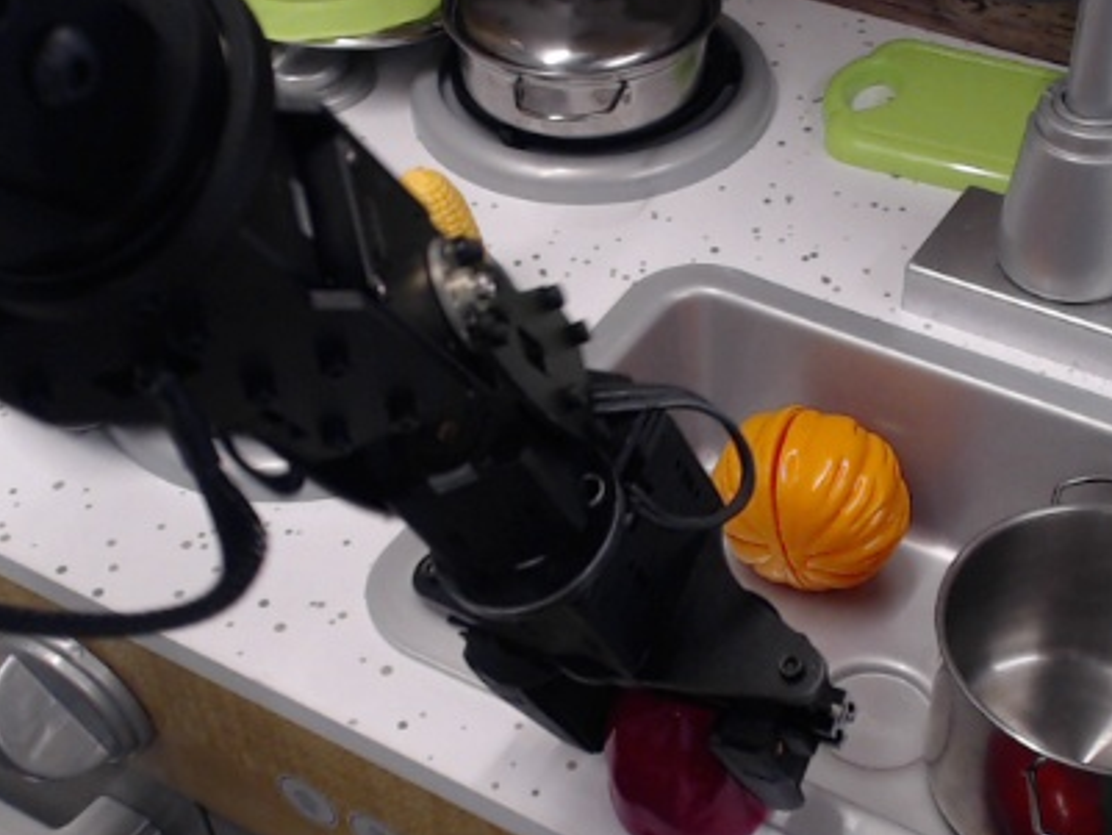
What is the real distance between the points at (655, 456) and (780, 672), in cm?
5.0
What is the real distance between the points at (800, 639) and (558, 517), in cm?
6.2
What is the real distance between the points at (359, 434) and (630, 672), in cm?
7.9
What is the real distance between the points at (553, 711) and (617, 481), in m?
0.092
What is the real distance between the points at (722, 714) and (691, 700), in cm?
1.4
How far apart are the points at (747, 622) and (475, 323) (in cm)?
10.9
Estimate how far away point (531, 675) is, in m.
0.386
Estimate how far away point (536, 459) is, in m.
0.301
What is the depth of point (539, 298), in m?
0.300
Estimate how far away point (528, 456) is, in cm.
29.7
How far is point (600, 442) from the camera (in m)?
0.314
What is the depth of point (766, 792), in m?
0.380
